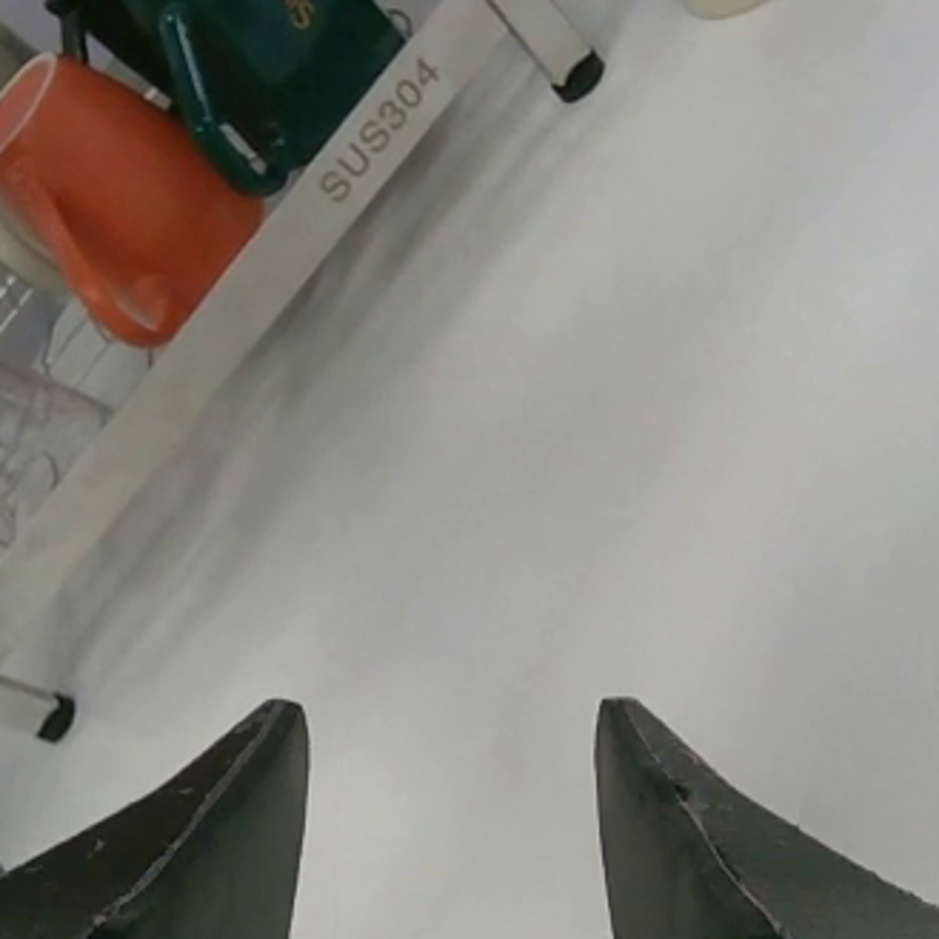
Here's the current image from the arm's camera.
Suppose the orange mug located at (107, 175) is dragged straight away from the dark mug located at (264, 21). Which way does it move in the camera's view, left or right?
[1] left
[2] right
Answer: 1
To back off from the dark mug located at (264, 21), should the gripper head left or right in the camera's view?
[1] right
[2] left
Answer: 1
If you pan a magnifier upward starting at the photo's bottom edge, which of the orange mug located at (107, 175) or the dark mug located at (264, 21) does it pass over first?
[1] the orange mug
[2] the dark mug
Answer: 1
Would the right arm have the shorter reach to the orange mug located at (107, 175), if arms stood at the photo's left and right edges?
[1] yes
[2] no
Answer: 2
